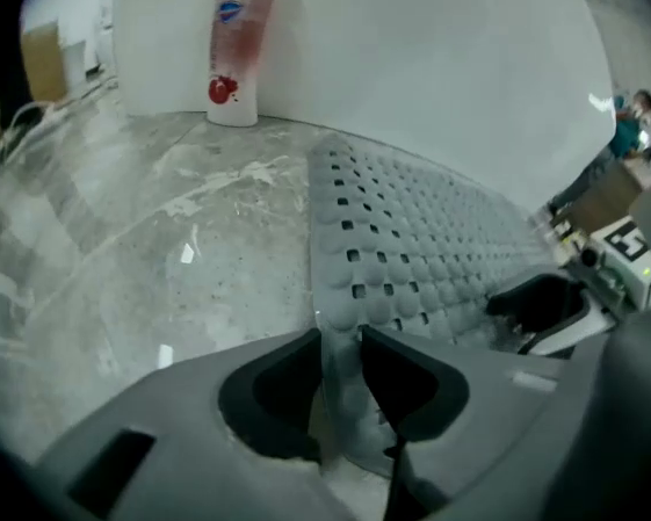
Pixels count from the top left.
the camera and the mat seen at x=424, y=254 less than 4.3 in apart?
Nope.
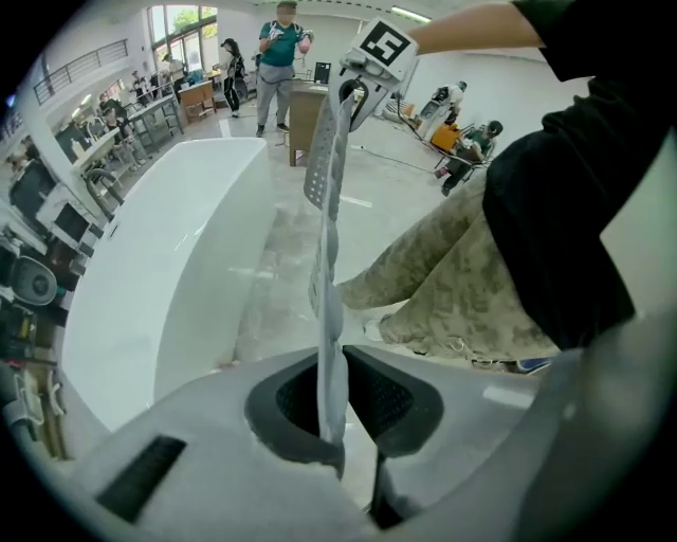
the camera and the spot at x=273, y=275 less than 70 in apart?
Yep.
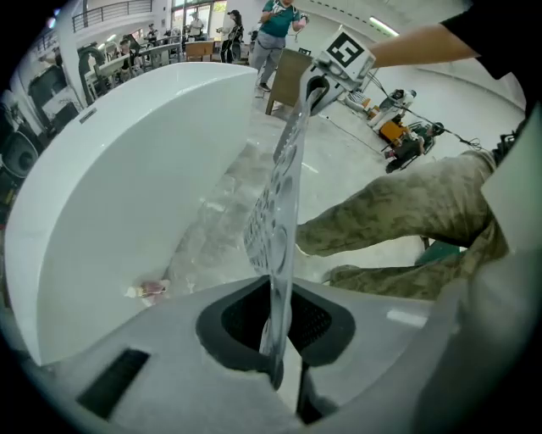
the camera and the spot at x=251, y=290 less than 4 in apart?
Yep.
